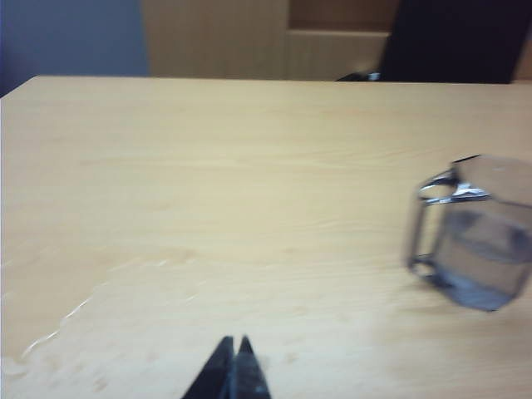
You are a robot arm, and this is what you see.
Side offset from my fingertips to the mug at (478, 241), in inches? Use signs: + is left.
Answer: -5.9
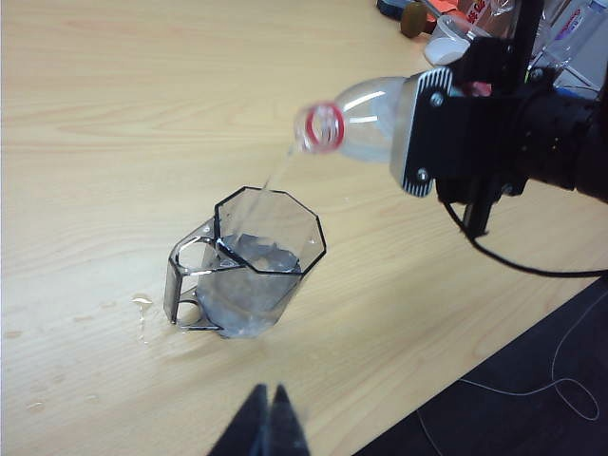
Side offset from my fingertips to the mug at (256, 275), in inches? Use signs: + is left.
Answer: 1.1
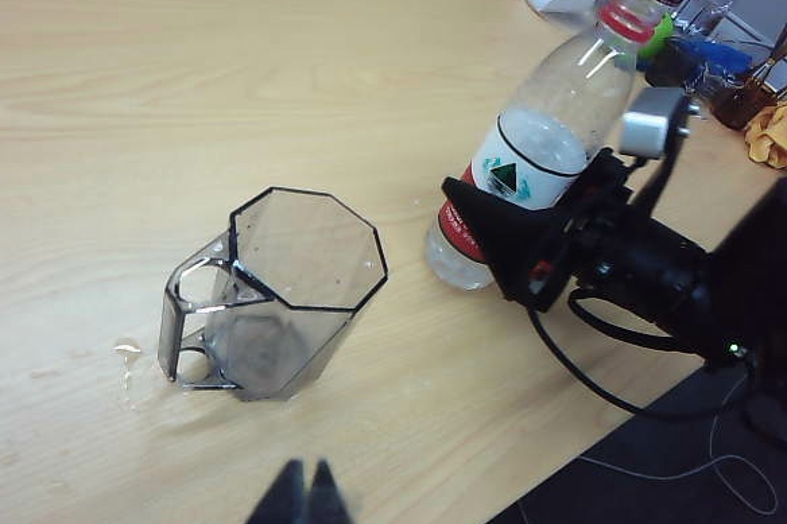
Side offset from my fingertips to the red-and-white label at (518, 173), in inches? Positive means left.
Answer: -4.0
